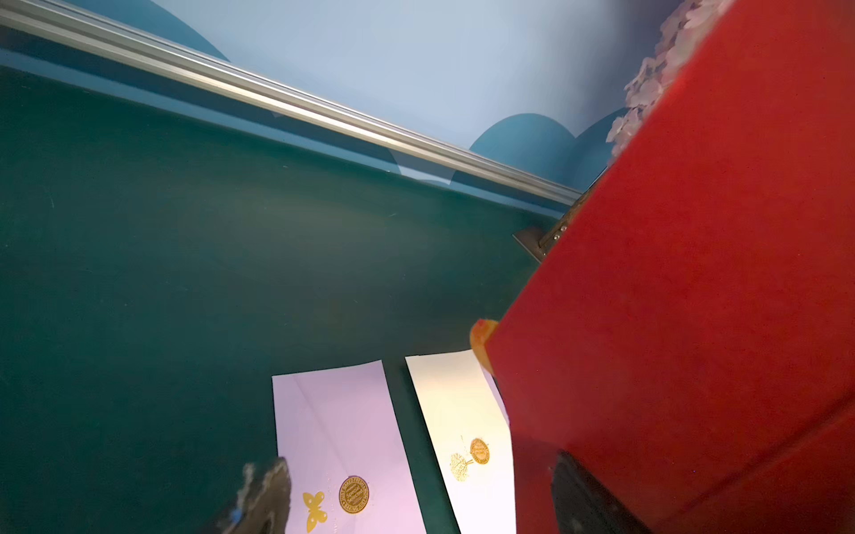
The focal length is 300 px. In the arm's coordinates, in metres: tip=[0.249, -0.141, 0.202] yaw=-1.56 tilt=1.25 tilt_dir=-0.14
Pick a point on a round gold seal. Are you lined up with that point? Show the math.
Round gold seal: pixel (354, 486)
Going straight down, the gripper lands at: (312, 533)
Gap right in the picture ~ 0.027 m
Gap up in the picture ~ 0.032 m
Picture right, in the arm's axes = (cos(yaw), sin(yaw)) = (cos(-1.56), sin(-1.56)) = (0.011, -1.000)
Picture up, in the arm's axes = (-sin(yaw), cos(yaw)) = (1.000, 0.011)
Move = gap right * picture right + gap up * picture up = 0.027 * (0.011, -1.000) + 0.032 * (1.000, 0.011) = (0.032, -0.027) m
Goal = tip + move = (0.249, -0.141) + (0.032, -0.027) = (0.281, -0.168) m
Length of the move = sqrt(0.032**2 + (-0.027)**2) = 0.042 m
Lined up (within 0.02 m)? 0.042 >= 0.02, so no
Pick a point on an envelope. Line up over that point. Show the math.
Envelope: pixel (339, 443)
Going straight down, the gripper lands at: (312, 533)
Gap right in the picture ~ 0.010 m
Gap up in the picture ~ 0.060 m
Picture right, in the arm's axes = (cos(yaw), sin(yaw)) = (cos(-1.56), sin(-1.56)) = (0.011, -1.000)
Picture up, in the arm's axes = (-sin(yaw), cos(yaw)) = (1.000, 0.011)
Move = gap right * picture right + gap up * picture up = 0.010 * (0.011, -1.000) + 0.060 * (1.000, 0.011) = (0.060, -0.009) m
Goal = tip + move = (0.249, -0.141) + (0.060, -0.009) = (0.309, -0.150) m
Length of the move = sqrt(0.060**2 + (-0.009)**2) = 0.061 m
Already lined up (within 0.02 m)? 0.061 >= 0.02, so no
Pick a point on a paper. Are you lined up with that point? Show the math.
Paper: pixel (467, 425)
Going straight down, the gripper lands at: (312, 533)
Gap right in the picture ~ 0.143 m
Gap up in the picture ~ 0.095 m
Picture right, in the arm's axes = (cos(yaw), sin(yaw)) = (cos(-1.56), sin(-1.56)) = (0.011, -1.000)
Picture up, in the arm's axes = (-sin(yaw), cos(yaw)) = (1.000, 0.011)
Move = gap right * picture right + gap up * picture up = 0.143 * (0.011, -1.000) + 0.095 * (1.000, 0.011) = (0.097, -0.142) m
Goal = tip + move = (0.249, -0.141) + (0.097, -0.142) = (0.346, -0.283) m
Length of the move = sqrt(0.097**2 + (-0.142)**2) = 0.172 m
Lined up (within 0.02 m)? 0.172 >= 0.02, so no
